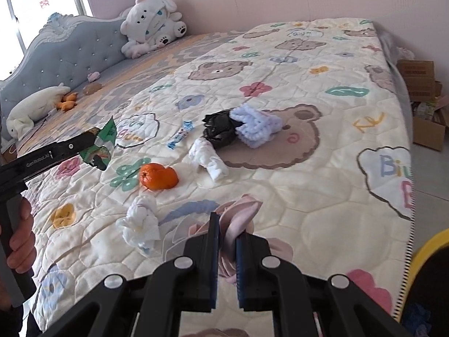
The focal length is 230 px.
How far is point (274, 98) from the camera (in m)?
0.499
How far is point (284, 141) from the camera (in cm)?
36.5
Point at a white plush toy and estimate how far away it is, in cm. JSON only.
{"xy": [152, 21], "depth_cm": 172.9}
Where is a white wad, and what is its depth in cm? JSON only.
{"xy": [141, 224], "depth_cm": 25.6}
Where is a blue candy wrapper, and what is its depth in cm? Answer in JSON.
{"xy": [181, 134], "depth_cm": 44.2}
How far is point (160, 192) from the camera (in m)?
0.346
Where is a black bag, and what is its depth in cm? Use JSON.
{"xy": [220, 127], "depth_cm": 36.9}
